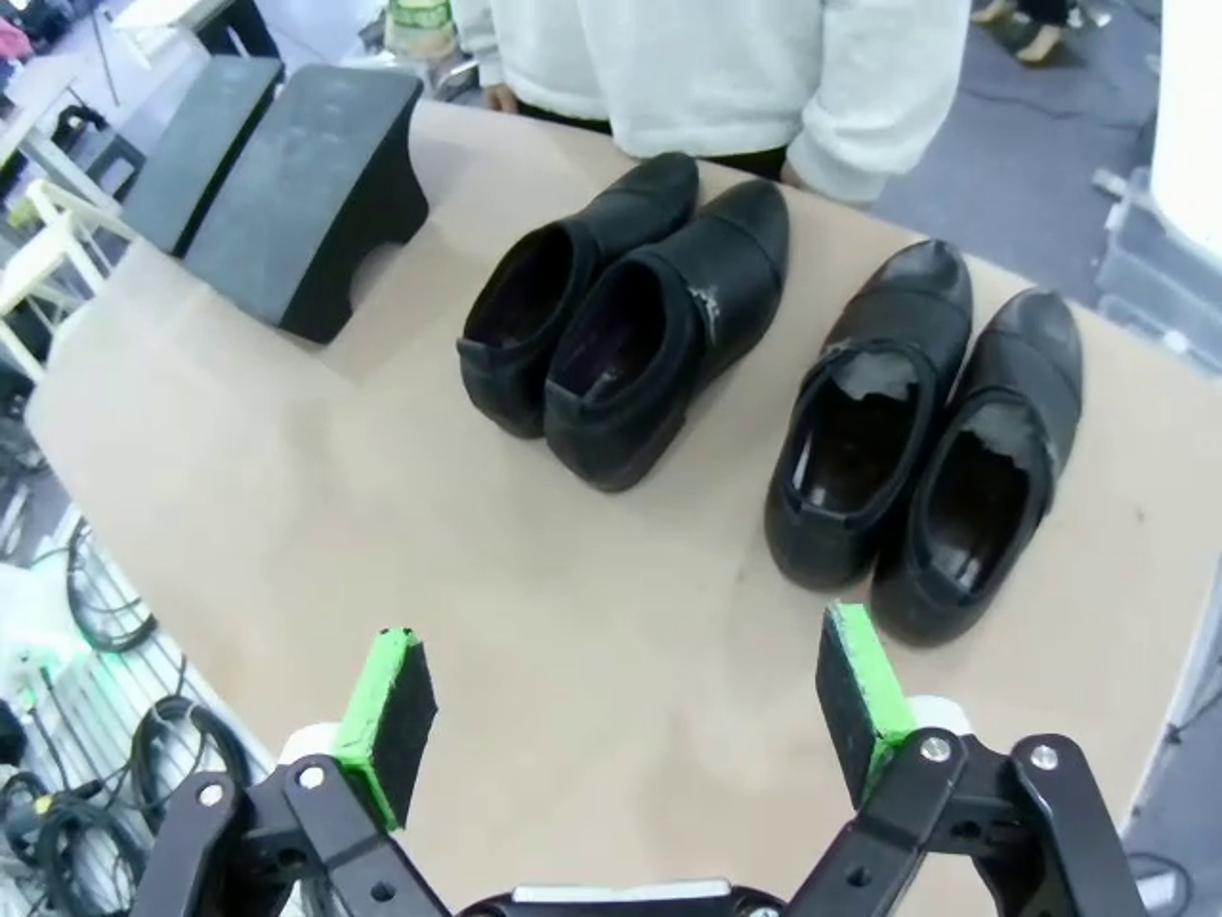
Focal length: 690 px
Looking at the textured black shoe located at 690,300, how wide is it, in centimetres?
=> 9.8 cm
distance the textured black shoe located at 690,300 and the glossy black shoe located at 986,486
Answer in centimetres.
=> 21.3 cm
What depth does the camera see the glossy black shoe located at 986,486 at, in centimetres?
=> 37.8 cm
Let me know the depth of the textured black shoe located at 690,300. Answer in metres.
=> 0.405 m
